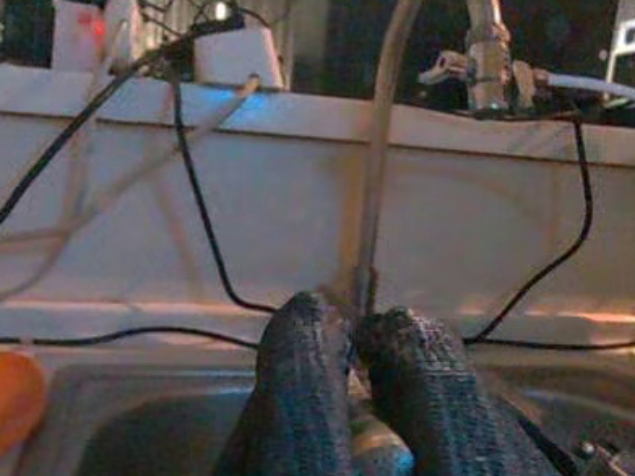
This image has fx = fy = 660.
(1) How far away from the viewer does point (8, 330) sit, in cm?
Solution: Approximately 54.9 cm.
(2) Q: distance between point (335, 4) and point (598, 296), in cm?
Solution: Approximately 41.2 cm.
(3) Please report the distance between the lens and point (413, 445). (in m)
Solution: Approximately 0.068 m.
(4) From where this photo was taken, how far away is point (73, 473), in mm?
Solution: Approximately 375 mm.
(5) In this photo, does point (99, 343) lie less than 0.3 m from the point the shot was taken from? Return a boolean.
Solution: False
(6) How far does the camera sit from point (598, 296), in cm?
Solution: Approximately 71.1 cm.
